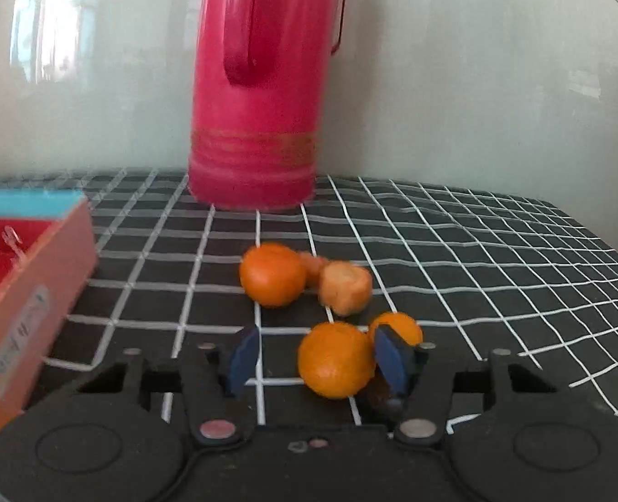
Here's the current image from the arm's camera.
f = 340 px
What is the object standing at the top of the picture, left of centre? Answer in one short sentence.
It is a tall pinkish-red thermos flask with a handle.
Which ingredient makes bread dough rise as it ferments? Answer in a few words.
Yeast
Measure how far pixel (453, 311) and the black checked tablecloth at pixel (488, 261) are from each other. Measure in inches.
approx. 4.2 inches
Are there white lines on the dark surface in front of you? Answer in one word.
Yes
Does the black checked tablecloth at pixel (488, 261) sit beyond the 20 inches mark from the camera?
no
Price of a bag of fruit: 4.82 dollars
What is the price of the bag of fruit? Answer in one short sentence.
The bag of fruit costs 4.82 dollars.
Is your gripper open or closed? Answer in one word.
Open
